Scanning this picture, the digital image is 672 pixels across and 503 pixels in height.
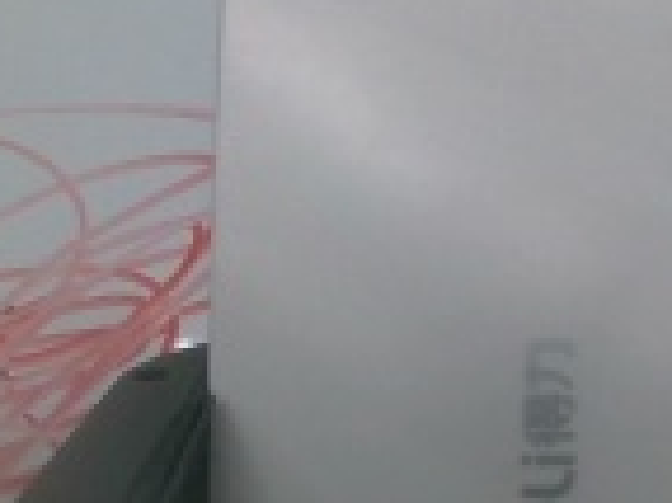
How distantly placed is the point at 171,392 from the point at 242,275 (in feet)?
0.04

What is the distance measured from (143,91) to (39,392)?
0.06 m

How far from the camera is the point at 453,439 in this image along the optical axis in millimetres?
85

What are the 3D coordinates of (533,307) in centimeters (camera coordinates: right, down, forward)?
(1.7, 0.5, 8.6)

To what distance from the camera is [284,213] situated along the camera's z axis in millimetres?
92

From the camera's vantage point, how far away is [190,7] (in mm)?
191

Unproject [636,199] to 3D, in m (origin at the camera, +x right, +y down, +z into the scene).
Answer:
(0.026, -0.004, 0.087)

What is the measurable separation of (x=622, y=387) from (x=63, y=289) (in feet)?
0.40

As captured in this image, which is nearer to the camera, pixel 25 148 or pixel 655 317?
pixel 655 317

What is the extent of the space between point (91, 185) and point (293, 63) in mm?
99

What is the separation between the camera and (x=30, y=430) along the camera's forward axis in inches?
6.95

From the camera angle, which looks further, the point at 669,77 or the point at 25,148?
the point at 25,148

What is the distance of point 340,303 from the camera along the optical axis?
0.292 ft

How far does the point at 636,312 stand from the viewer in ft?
0.28

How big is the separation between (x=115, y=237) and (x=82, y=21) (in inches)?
1.68

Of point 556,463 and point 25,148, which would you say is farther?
point 25,148

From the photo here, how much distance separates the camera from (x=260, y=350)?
0.09m

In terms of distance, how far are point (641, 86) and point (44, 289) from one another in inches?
4.85

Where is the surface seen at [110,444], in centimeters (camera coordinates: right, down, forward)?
(-1.8, 1.5, 8.2)

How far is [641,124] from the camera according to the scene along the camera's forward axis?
8.9 cm

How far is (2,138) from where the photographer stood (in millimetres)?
194
